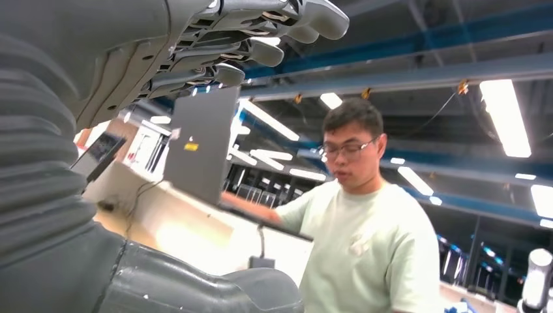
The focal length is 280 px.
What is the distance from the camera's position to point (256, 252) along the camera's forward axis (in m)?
0.530

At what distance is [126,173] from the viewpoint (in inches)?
51.68
